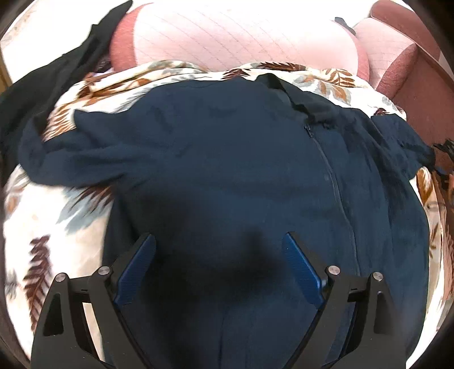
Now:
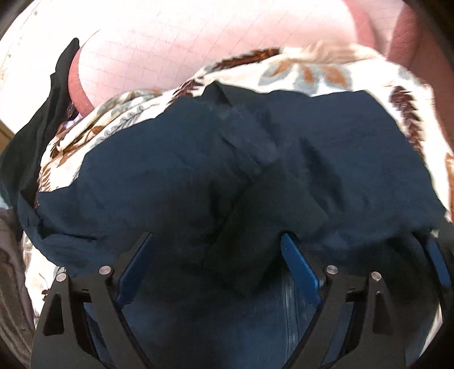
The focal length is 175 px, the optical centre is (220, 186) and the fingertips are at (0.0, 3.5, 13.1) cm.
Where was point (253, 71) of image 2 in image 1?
[288, 76]
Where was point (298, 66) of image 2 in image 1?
[318, 81]
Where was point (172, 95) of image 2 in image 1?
[222, 75]
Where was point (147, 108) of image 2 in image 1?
[199, 77]
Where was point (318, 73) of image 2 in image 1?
[330, 89]
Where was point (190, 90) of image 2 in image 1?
[240, 75]
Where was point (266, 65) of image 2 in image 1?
[296, 75]
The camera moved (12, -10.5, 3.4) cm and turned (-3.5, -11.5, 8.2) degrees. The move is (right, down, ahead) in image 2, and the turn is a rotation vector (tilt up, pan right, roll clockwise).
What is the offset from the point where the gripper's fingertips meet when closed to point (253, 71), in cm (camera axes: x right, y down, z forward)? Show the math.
In image 1: (288, 76)
Lens distortion: too large to triangulate
Depth by eye ~ 23.2 cm
Right of the camera ~ 5.4 cm
Down from the camera ~ -18.5 cm
From the fingertips = (right, down, depth) - fingertips = (5.4, -18.5, 23.2) - (0.0, 3.5, 13.1) = (5.4, -22.0, 10.1) cm
Would the fingertips close on that exact spot? no
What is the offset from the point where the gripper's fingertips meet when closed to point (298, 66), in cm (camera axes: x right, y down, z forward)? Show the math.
In image 1: (318, 81)
Lens distortion: too large to triangulate
Depth by eye ~ 20.8 cm
Right of the camera ~ 12.5 cm
Down from the camera ~ -19.1 cm
From the fingertips = (right, down, depth) - fingertips = (12.5, -19.1, 20.8) - (0.0, 3.5, 13.1) = (12.5, -22.6, 7.7) cm
Would the fingertips close on that exact spot? no
